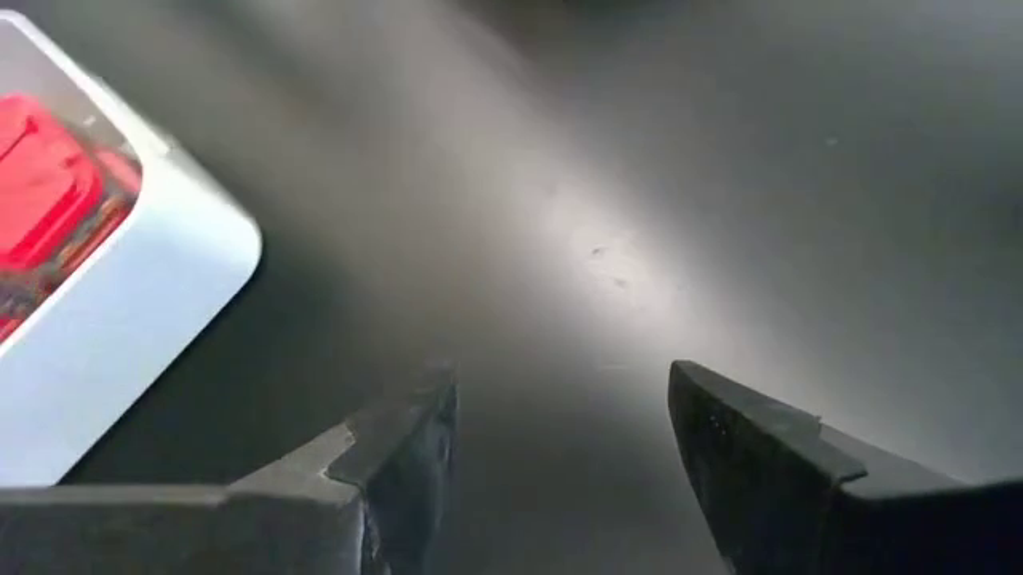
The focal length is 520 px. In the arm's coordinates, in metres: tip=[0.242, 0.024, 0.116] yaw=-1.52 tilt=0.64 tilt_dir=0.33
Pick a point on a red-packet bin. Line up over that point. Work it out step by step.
Red-packet bin: pixel (96, 304)
Spot straight below the gripper: (597, 405)
Offset right in the picture ≈ -0.183 m
Offset up in the picture ≈ 0.035 m
Picture right, in the arm's axes = (cos(yaw), sin(yaw)) = (cos(-1.52), sin(-1.52)) = (0.051, -0.999)
Picture up, in the arm's axes = (-sin(yaw), cos(yaw)) = (0.999, 0.051)
Move = offset right × picture right + offset up × picture up = -0.183 × (0.051, -0.999) + 0.035 × (0.999, 0.051) = (0.026, 0.185) m
New position = tip + move = (0.242, 0.024) + (0.026, 0.185) = (0.268, 0.209) m
Length of the move = √(0.026² + 0.185²) = 0.187 m
Lined up before moving (within 0.02 m)? 0.187 ≥ 0.02, so no
